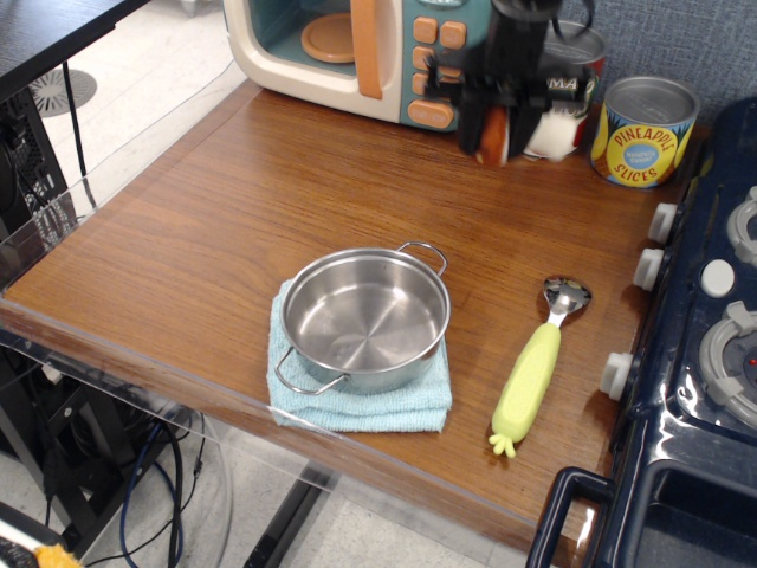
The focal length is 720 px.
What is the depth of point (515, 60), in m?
0.419
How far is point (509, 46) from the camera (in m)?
0.412
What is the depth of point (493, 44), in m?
0.413
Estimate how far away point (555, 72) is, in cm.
43.1
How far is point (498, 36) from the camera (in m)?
0.407
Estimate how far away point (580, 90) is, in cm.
44.1
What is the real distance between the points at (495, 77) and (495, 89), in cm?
1.9
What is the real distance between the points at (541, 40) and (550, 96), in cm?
4.7
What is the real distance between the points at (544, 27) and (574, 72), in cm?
4.3
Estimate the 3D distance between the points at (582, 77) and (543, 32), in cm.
4.3
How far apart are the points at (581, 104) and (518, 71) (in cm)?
5.1
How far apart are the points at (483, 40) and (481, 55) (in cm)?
1.5
